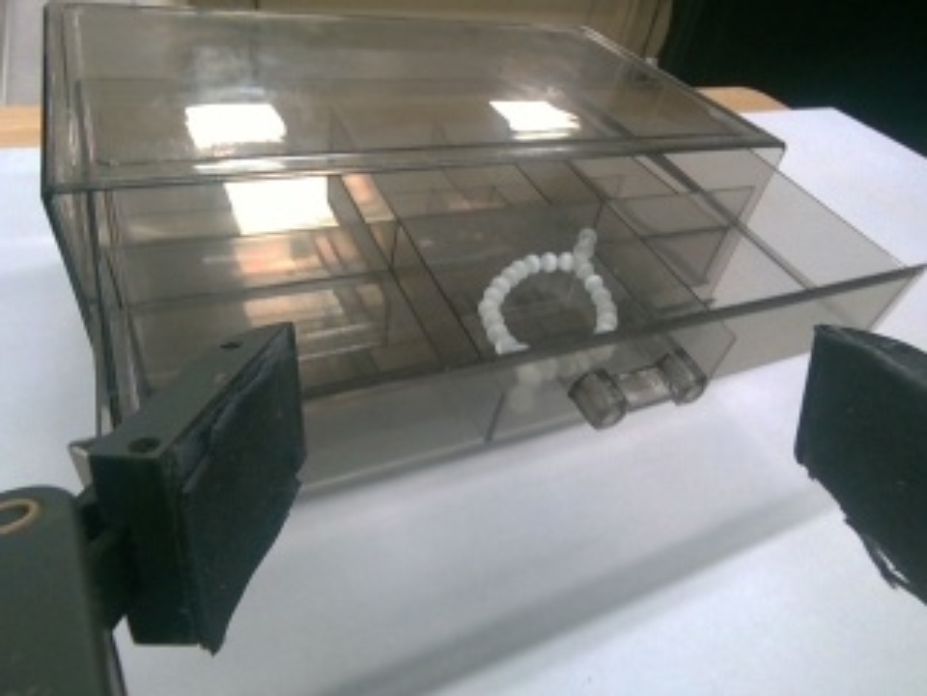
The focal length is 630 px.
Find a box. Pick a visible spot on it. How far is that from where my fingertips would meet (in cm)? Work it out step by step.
Where the fingertips would meet: at (543, 359), depth ~ 11.2 cm
Box: at (525, 236), depth ~ 20.4 cm
Forward = object depth - fingertip depth = 20.4 - 11.2 = 9.2 cm
Right of the fingertips ~ 0.3 cm
Down from the fingertips ~ -3.8 cm
Distance = sqrt(forward**2 + right**2 + down**2) = sqrt(9.2**2 + 0.3**2 + (-3.8)**2) = 10.0 cm
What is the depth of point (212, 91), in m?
0.183
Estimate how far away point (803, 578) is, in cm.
21.5
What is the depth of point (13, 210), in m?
0.296
